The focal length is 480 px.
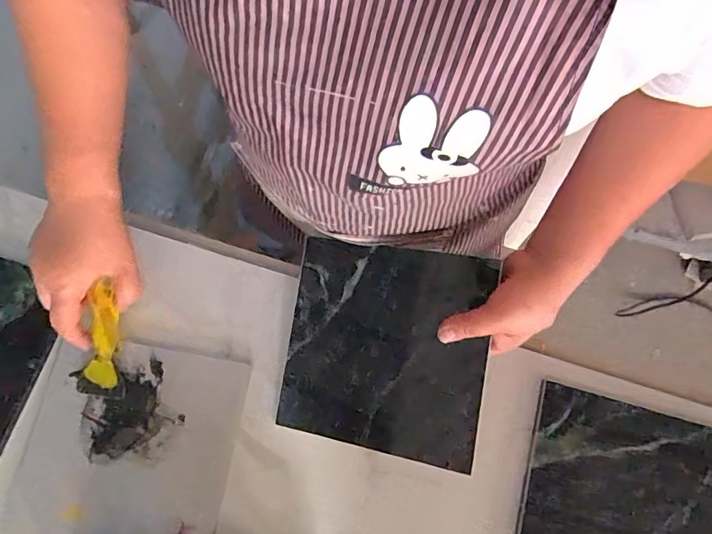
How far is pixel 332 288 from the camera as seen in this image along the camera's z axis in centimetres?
47.6

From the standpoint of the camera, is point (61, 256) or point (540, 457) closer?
point (61, 256)

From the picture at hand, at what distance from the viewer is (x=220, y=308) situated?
514 millimetres

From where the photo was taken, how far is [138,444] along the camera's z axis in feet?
1.54

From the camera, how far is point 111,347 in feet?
1.56

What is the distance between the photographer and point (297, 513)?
1.517 ft

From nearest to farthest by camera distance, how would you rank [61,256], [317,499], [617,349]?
1. [61,256]
2. [317,499]
3. [617,349]

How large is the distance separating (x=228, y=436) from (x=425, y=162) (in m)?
0.35

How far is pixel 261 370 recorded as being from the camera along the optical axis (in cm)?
50.0

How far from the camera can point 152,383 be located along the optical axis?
1.594 ft

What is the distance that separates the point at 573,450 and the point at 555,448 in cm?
1.7

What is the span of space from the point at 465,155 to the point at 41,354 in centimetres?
47.1

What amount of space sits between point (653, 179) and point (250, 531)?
482 mm

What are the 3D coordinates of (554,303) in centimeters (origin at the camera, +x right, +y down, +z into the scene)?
(16.9, 3.1, 40.4)

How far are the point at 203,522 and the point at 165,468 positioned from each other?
0.207 ft

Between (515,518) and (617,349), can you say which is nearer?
(515,518)

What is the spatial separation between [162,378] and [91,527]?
0.15 m

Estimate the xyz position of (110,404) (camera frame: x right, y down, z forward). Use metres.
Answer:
(-0.246, 0.138, 0.477)

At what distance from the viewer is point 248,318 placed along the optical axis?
51.3 centimetres

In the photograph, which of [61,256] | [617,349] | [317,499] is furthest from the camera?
[617,349]

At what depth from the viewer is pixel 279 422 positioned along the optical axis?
47.0cm

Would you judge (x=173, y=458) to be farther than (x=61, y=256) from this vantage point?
Yes

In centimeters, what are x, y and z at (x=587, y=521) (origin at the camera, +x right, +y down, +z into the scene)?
(22.8, 25.0, 46.8)
